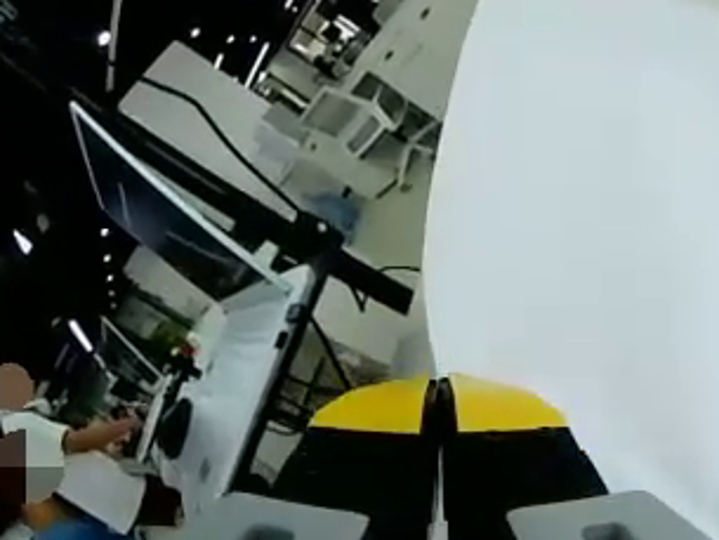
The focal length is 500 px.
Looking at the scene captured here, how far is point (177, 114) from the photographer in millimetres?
4181

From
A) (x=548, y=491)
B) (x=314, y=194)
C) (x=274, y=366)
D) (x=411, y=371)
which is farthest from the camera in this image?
(x=314, y=194)

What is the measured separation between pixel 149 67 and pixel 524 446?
5092 mm

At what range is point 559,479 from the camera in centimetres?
7.6

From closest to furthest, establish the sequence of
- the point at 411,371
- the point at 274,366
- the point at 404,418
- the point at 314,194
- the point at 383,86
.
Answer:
the point at 404,418
the point at 274,366
the point at 411,371
the point at 383,86
the point at 314,194

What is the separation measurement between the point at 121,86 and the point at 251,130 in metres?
1.38

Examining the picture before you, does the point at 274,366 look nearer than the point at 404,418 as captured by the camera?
No

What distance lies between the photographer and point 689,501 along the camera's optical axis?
15.6cm

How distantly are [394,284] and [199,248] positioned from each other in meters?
0.24

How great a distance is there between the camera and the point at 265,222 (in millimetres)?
509

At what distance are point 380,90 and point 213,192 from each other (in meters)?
2.64

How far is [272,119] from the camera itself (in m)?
3.63

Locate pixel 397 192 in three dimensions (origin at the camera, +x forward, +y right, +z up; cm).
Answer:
(330.5, 25.2, 52.1)

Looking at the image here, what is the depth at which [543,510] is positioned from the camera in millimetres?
67

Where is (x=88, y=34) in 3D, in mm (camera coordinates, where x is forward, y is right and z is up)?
(3147, -2190, 1669)

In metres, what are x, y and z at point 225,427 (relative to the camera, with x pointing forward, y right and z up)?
(0.434, -0.125, -0.149)

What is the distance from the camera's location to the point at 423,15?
2.26 m

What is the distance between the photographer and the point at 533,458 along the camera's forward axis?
8.3cm

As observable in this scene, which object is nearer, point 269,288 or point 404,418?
point 404,418

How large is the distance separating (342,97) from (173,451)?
2.71 metres

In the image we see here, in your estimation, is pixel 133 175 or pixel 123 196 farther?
pixel 123 196

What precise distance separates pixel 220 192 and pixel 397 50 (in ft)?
7.35

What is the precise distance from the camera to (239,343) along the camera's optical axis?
1.768ft
